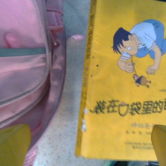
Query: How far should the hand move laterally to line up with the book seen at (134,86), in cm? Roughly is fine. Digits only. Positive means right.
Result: +5
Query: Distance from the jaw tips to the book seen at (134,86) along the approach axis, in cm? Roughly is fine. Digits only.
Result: 8
